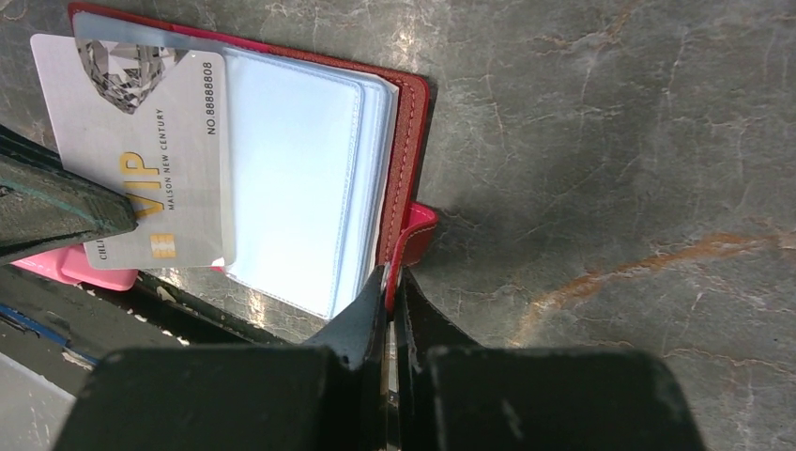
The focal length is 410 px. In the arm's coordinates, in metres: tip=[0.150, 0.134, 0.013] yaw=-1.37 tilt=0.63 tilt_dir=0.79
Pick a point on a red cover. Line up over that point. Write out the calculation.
Red cover: pixel (407, 216)
Spot straight below the gripper: (399, 266)
Offset right in the image ≈ 0.003 m
Offset up in the image ≈ 0.022 m
Image right, in the arm's axes = (cos(yaw), sin(yaw)) = (cos(-1.37), sin(-1.37)) = (0.199, -0.980)
Image up, in the arm's axes = (-sin(yaw), cos(yaw)) = (0.980, 0.199)
Move = offset right * image right + offset up * image up = 0.003 * (0.199, -0.980) + 0.022 * (0.980, 0.199) = (0.022, 0.001) m
Target = tip + move = (0.150, 0.134) + (0.022, 0.001) = (0.172, 0.135) m
Distance to move = sqrt(0.022^2 + 0.001^2) = 0.022 m
Lined up to begin with (within 0.02 m)? 0.022 >= 0.02, so no
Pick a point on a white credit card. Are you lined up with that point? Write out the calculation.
White credit card: pixel (133, 96)
Spot straight below the gripper: (399, 266)
Offset right in the image ≈ -0.085 m
Offset up in the image ≈ 0.062 m
Image right, in the arm's axes = (cos(yaw), sin(yaw)) = (cos(-1.37), sin(-1.37)) = (0.199, -0.980)
Image up, in the arm's axes = (-sin(yaw), cos(yaw)) = (0.980, 0.199)
Move = offset right * image right + offset up * image up = -0.085 * (0.199, -0.980) + 0.062 * (0.980, 0.199) = (0.044, 0.096) m
Target = tip + move = (0.150, 0.134) + (0.044, 0.096) = (0.194, 0.230) m
Distance to move = sqrt(0.044^2 + 0.096^2) = 0.106 m
Lined up (within 0.02 m)? 0.106 >= 0.02, so no
